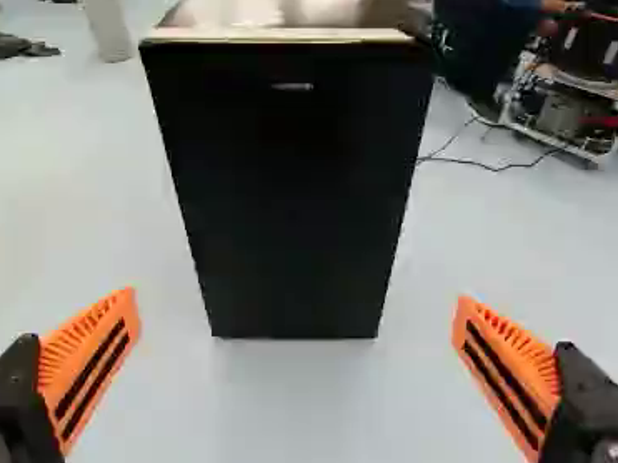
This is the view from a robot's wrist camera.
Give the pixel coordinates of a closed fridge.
[289, 49]
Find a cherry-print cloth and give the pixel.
No cherry-print cloth in this image.
